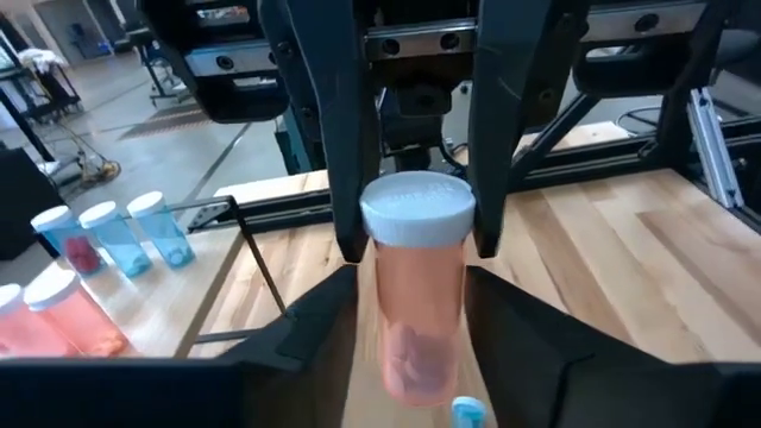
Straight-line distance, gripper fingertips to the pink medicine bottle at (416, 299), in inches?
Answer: About 0.2 inches.
